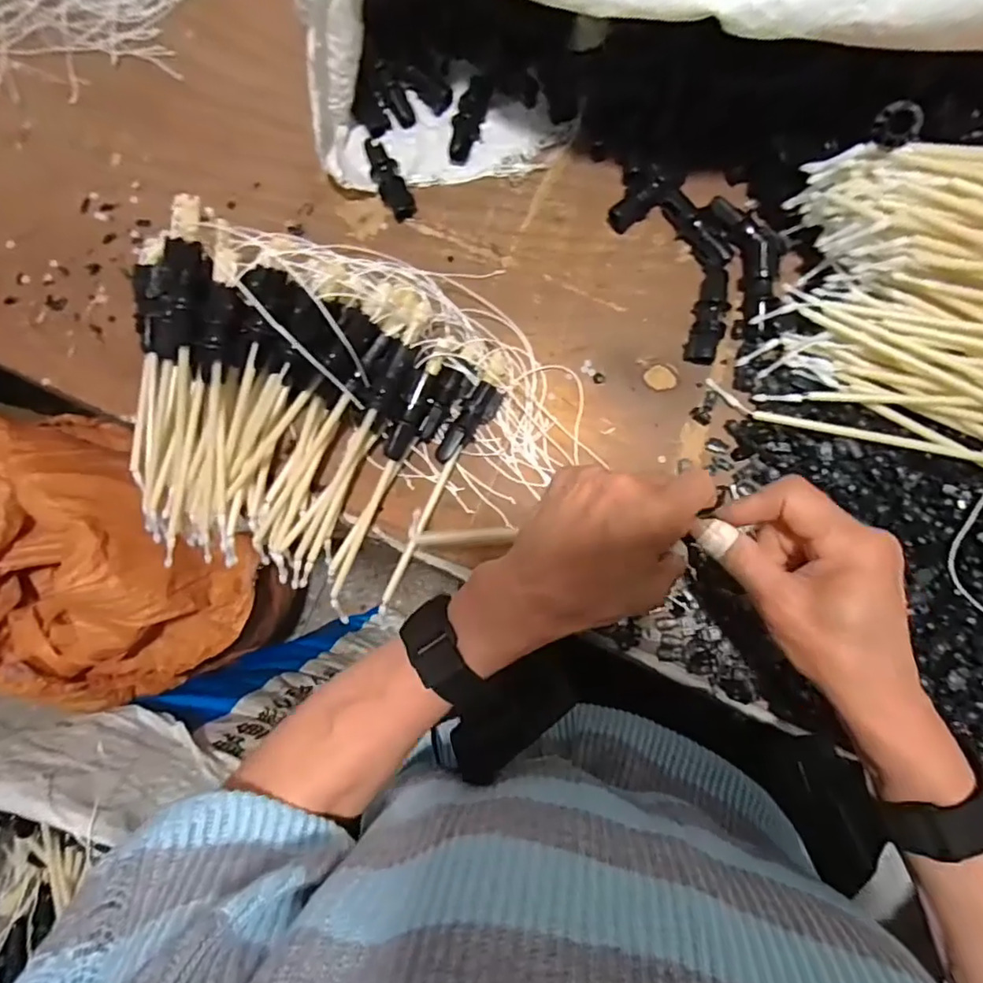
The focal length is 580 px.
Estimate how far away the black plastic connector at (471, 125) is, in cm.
46.4
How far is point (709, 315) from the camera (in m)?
0.41
